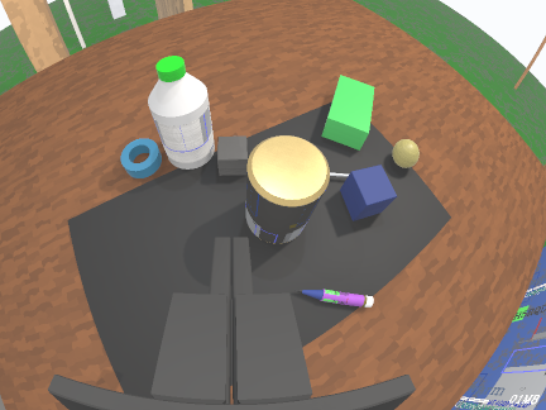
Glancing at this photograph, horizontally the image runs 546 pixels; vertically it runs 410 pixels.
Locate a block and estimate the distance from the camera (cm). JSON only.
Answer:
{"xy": [231, 156], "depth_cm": 31.4}

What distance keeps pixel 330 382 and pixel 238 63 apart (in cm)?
52.6

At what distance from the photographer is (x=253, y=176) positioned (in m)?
0.221

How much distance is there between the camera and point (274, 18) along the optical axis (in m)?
0.560

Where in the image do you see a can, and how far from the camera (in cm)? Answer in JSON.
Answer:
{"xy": [283, 186], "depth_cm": 21.9}

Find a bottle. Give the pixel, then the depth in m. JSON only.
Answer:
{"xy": [182, 114], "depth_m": 0.253}

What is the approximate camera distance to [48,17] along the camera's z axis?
0.634 metres

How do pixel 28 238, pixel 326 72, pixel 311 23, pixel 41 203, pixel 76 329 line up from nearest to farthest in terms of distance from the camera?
pixel 76 329 < pixel 28 238 < pixel 41 203 < pixel 326 72 < pixel 311 23

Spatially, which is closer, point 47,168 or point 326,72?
point 47,168

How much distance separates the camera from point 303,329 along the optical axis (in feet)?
0.893

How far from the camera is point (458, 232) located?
13.51 inches

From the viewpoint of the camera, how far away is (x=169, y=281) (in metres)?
0.278

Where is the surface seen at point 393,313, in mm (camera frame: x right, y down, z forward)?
(149, 134, 289)

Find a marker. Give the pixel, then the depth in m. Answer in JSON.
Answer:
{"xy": [340, 298], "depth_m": 0.278}

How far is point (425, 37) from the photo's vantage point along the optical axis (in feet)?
6.257

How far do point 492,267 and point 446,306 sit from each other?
0.400 ft

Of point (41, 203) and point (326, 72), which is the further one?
point (326, 72)

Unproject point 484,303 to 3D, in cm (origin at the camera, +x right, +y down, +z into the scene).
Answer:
(31.9, 15.5, 29.7)

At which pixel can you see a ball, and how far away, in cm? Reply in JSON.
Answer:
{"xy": [406, 153], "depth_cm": 34.7}

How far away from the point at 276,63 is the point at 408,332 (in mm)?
494

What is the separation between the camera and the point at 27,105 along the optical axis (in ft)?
1.221

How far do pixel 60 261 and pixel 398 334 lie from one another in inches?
17.08
